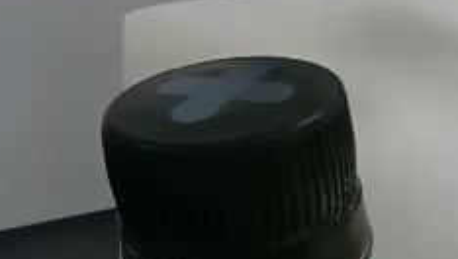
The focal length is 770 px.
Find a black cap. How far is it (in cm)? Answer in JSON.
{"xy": [224, 191], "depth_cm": 8.1}
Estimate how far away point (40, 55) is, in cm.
174.6
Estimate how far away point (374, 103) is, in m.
0.621
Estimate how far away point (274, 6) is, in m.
0.898
